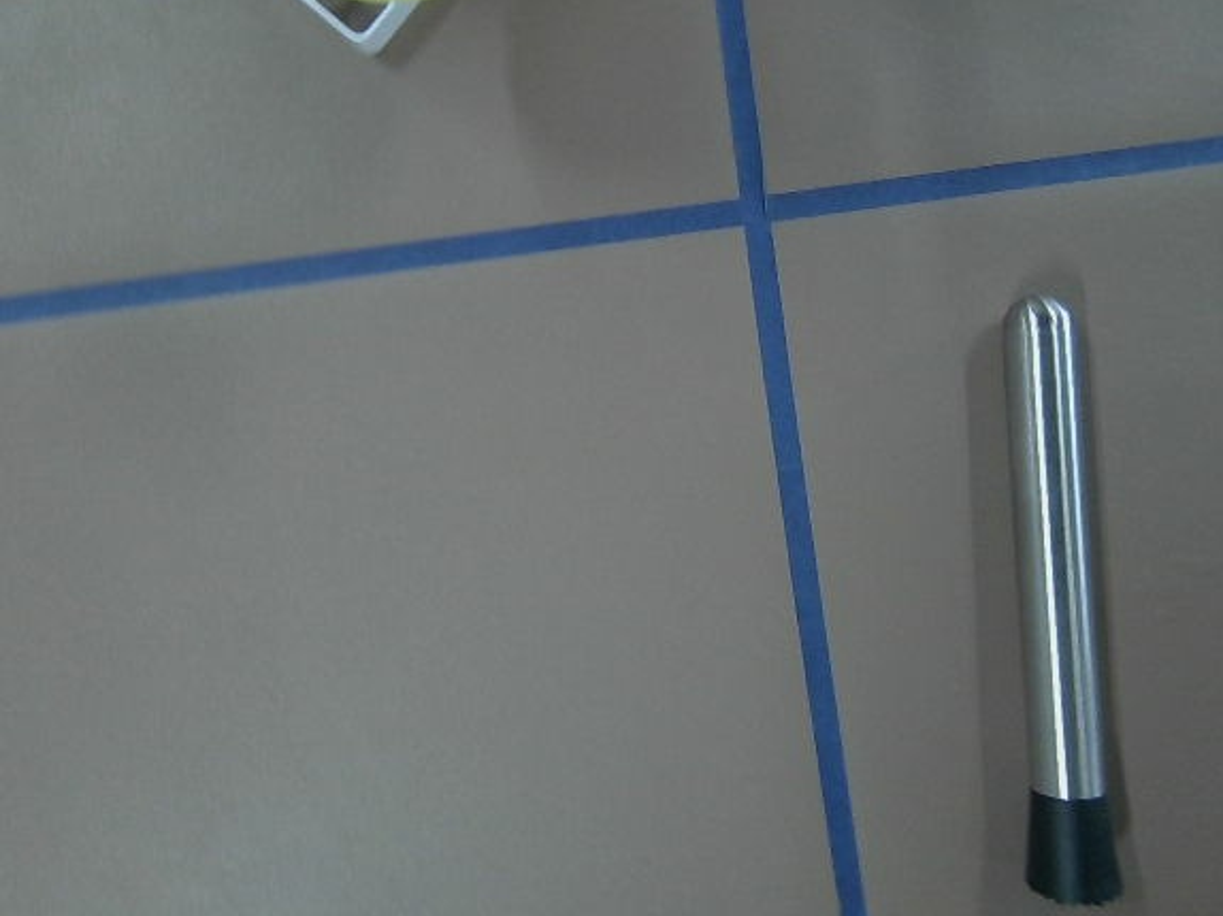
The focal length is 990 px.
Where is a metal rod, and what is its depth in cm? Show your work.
Position in the image: (1057, 593)
Opposite edges: (1021, 602), (1097, 599)
Span in the image = √((1097 - 1021)² + (602 - 599)²) = 76 px
Actual span ≈ 2.8 cm
Distance from the camera = focal length · actual span / span in the image = 990 · 2.8 / 76 = 36.5 cm
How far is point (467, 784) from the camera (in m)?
0.365
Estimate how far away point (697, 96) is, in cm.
35.5
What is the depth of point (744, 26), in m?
0.355
